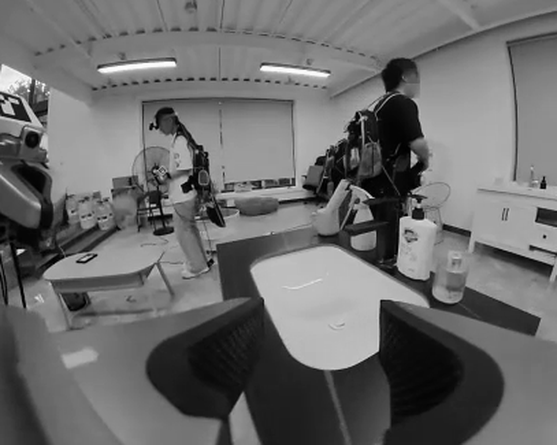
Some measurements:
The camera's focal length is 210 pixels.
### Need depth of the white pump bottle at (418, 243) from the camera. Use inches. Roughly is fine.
15 in

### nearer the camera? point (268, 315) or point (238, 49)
point (268, 315)

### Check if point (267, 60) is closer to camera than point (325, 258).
no

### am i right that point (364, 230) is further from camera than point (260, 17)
no

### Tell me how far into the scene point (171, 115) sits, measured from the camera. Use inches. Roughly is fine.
69 in

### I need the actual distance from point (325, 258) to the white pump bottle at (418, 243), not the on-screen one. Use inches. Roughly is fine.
12 in

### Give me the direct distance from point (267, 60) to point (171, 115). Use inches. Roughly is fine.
102 in

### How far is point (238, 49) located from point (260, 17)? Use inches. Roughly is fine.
39 in

